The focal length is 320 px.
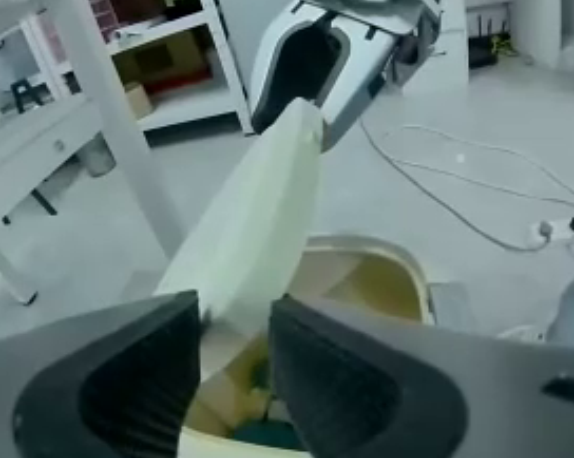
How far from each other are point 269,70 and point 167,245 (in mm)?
422

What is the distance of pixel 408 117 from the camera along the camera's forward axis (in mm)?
1291

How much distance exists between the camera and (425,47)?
0.200 meters

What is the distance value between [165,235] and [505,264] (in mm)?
750

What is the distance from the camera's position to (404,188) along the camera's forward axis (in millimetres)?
993

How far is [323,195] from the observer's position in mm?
1055

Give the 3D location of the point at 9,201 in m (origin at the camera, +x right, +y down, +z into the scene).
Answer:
(-0.269, -0.010, 0.245)

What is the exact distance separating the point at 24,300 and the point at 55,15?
0.979m

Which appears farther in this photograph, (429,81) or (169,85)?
(169,85)

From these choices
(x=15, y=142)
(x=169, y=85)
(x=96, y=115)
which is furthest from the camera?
(x=169, y=85)

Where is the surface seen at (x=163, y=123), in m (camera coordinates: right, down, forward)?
(-0.631, -0.524, 1.480)

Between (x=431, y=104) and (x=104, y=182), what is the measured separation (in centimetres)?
163.1

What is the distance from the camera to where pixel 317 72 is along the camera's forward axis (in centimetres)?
26.2

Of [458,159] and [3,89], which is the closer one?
[458,159]

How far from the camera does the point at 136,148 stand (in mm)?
427

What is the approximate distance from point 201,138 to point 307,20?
1501 mm

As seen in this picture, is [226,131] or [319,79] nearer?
[319,79]

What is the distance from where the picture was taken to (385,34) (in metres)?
0.178

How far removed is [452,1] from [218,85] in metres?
1.299

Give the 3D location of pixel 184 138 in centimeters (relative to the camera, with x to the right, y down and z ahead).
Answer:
(-56.5, -48.9, 164.6)

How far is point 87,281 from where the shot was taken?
94.2 cm

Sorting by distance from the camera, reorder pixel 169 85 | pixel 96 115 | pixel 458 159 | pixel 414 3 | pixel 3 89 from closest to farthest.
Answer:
pixel 414 3 → pixel 96 115 → pixel 458 159 → pixel 3 89 → pixel 169 85

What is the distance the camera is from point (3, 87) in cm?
125.4
